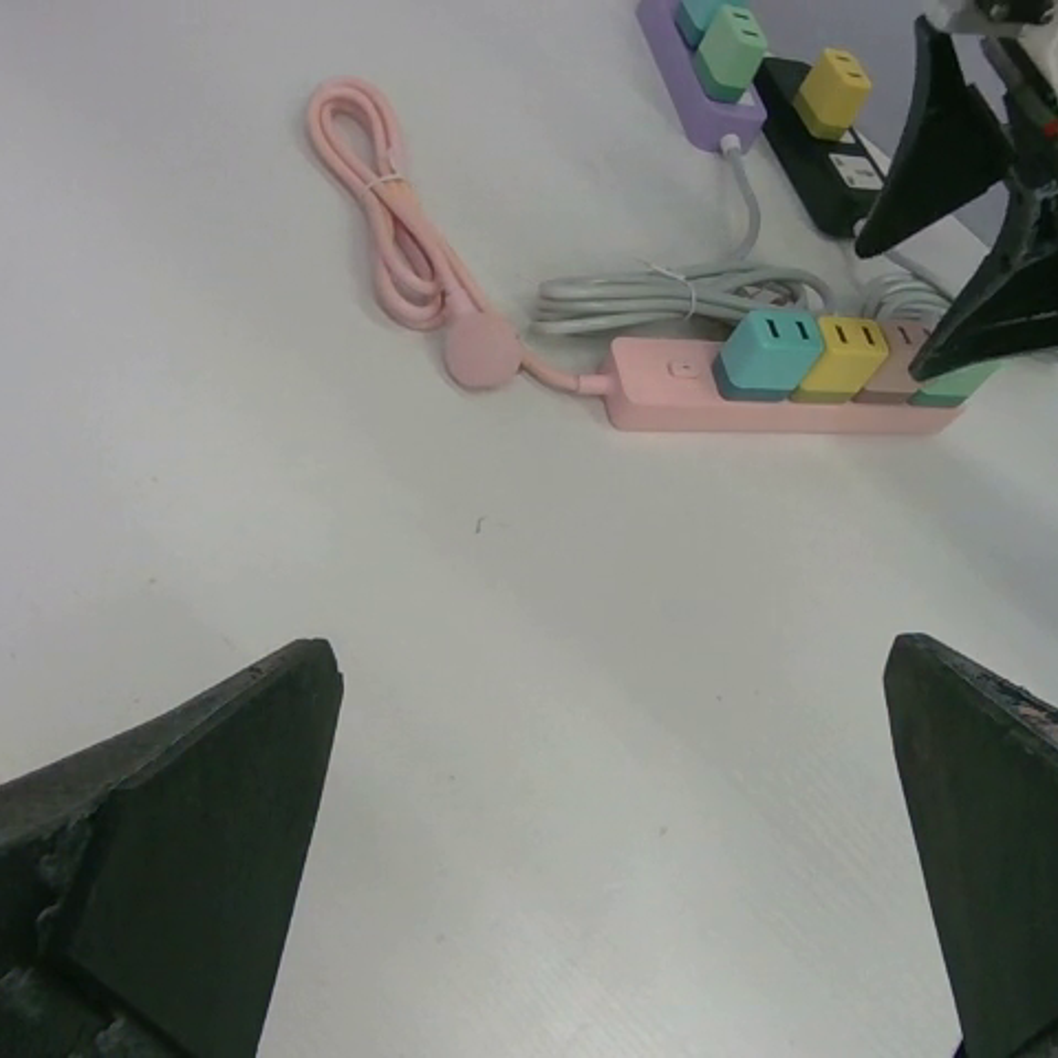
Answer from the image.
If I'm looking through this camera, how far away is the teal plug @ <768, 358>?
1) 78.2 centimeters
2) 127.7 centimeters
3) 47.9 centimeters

3

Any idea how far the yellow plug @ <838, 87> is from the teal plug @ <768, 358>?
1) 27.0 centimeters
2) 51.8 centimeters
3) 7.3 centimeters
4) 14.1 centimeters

1

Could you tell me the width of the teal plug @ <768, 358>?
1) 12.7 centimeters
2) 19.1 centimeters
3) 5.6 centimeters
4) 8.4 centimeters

3

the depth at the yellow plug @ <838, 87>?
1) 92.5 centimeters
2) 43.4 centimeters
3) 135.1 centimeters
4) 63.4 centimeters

4

